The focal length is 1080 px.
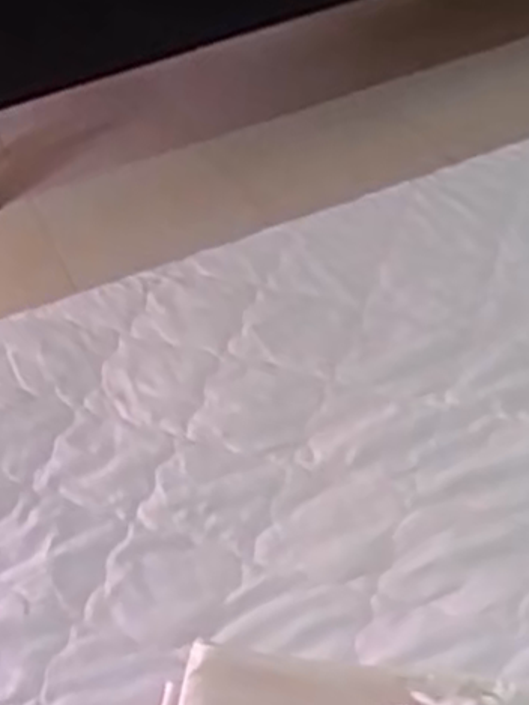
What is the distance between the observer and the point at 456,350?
1.074 m

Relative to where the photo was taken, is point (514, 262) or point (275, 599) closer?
point (275, 599)

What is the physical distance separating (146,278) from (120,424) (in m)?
0.205

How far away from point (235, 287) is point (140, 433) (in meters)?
0.219

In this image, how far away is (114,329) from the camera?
1.077m

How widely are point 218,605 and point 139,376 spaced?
0.263 m

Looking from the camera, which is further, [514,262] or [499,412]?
[514,262]

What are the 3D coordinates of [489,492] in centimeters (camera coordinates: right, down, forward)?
(19.3, 12.2, 95.1)

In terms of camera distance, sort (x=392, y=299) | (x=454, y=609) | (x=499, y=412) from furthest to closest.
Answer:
(x=392, y=299) > (x=499, y=412) > (x=454, y=609)

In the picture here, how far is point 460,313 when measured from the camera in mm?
1125

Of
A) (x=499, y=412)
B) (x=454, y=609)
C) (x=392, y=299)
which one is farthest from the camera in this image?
(x=392, y=299)

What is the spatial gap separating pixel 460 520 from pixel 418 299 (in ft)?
0.950

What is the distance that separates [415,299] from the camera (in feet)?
3.721

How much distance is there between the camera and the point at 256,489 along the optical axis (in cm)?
93.5

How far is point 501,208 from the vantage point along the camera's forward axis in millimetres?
1294

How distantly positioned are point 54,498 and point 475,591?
367 mm

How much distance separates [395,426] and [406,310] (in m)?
0.163

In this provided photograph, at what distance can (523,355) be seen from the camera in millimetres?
1075

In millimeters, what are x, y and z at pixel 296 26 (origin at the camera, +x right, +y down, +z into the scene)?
(58, -639, 2232)

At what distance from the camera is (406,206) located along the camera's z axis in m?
1.263

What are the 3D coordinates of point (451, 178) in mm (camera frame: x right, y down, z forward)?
(216, -201, 1327)

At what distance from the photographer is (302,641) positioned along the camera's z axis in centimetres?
84.6

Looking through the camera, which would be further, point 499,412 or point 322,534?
point 499,412
